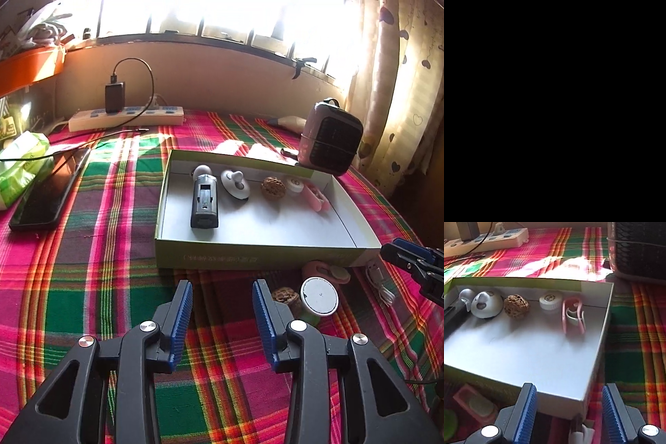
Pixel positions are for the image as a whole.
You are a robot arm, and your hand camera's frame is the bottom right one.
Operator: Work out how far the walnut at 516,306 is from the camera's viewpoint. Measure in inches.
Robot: 9.3 inches
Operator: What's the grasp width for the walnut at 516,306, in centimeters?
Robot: 2.9 centimeters
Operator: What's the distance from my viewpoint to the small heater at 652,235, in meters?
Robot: 0.235 meters
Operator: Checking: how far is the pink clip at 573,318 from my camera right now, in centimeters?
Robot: 22.5 centimeters
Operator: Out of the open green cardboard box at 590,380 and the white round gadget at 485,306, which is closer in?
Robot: the open green cardboard box
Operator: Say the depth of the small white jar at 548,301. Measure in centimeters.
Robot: 24.3 centimeters
